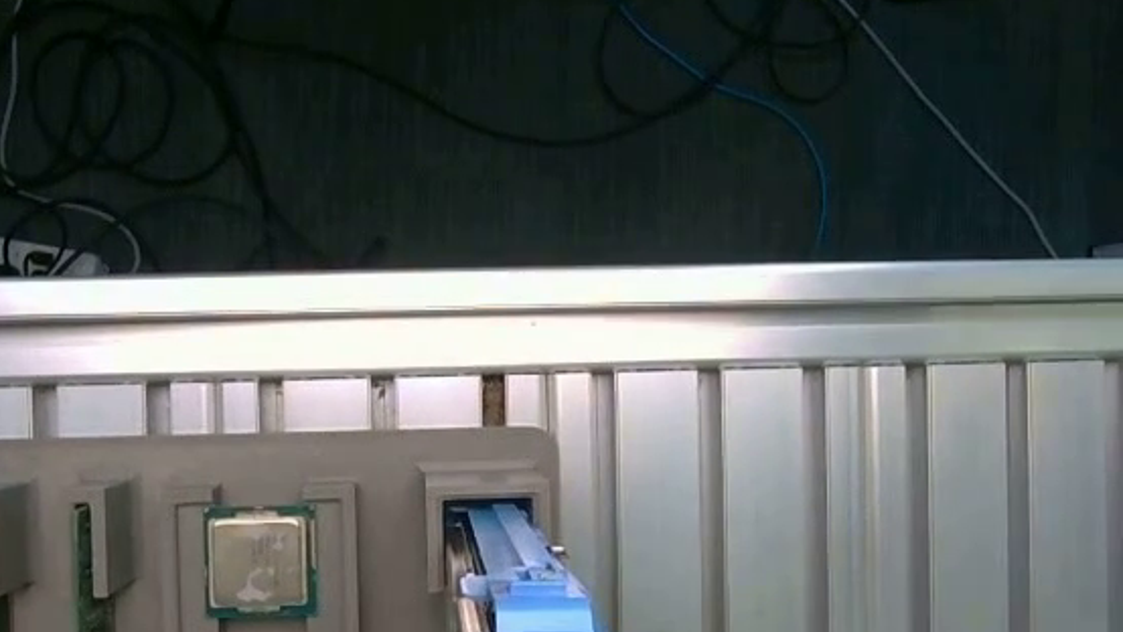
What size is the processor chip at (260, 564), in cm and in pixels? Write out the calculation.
True span ≈ 3.7 cm
Endpoints: (260, 507), (260, 616)
Span in the image = 616 - 507 = 109 px
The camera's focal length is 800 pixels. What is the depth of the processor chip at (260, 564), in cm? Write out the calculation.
Distance from the camera = focal length * true span / span in the image = 800 * 3.7 / 109 = 27.2 cm
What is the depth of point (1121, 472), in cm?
30.3
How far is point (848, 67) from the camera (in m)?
1.134
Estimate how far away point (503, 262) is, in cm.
110.9
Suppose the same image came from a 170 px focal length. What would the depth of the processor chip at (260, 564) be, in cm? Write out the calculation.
Distance from the camera = focal length * true span / span in the image = 170 * 3.7 / 109 = 5.8 cm
